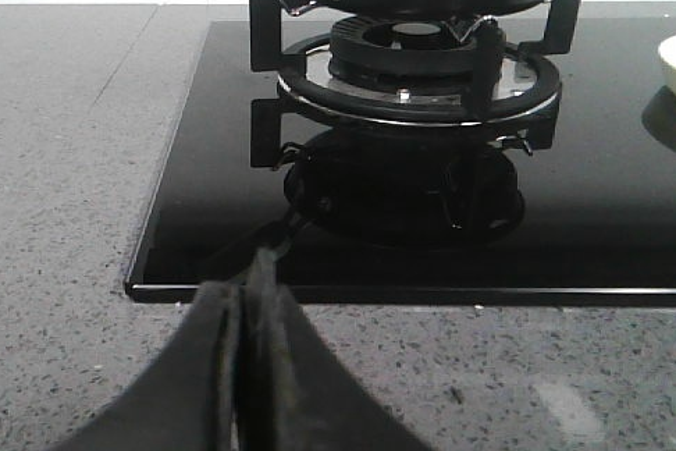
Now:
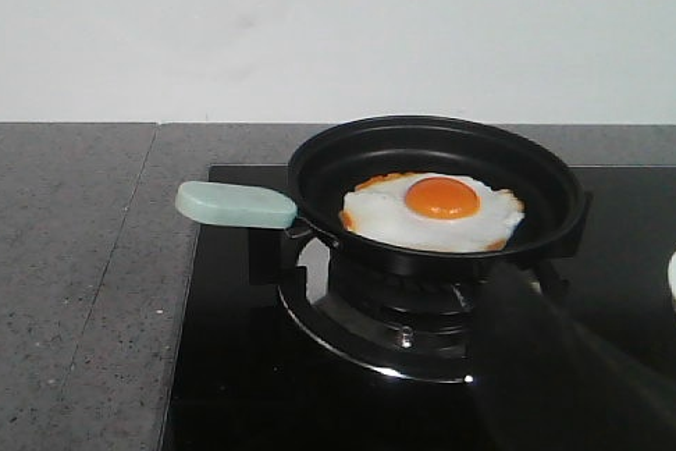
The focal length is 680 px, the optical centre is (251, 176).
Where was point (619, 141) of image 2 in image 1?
[612, 10]
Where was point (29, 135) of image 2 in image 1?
[34, 10]
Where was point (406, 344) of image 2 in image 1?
[405, 100]
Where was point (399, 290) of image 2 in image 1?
[398, 54]
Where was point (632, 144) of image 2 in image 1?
[625, 11]
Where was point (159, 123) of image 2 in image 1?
[160, 4]
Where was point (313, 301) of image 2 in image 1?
[313, 82]
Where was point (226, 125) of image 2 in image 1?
[226, 5]
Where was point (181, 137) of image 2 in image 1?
[183, 11]
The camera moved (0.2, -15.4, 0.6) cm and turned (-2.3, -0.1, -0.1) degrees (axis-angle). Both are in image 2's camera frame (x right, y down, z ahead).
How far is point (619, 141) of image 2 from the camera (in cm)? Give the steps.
Same point in image 1: (612, 10)
Lens distortion: small
With the camera's turn undone = (612, 10) rotated by (2.3, 0.1, 0.1) degrees = (618, -19)
Parallax in y = -19 − 141 = -160 px
Pixels from centre = -19 − 176 = -195 px
Depth = (focal length × move down − pixels from centre × move ahead) / parallax = (680 × (-15.4) − (-195) × 0.6) / (-160) = (-10472 − (-117)) / (-160) = -10355 / (-160) = 64.7 cm
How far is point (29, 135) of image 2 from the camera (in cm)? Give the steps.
Same point in image 1: (34, 10)
Lens distortion: small
With the camera's turn undone = (34, 10) rotated by (2.3, 0.1, 0.1) degrees = (33, -20)
Parallax in y = -20 − 135 = -155 px
Pixels from centre = -20 − 176 = -196 px
Depth = (focal length × move down − pixels from centre × move ahead) / parallax = (680 × (-15.4) − (-196) × 0.6) / (-155) = (-10472 − (-117.6)) / (-155) = -10354.4 / (-155) = 66.8 cm
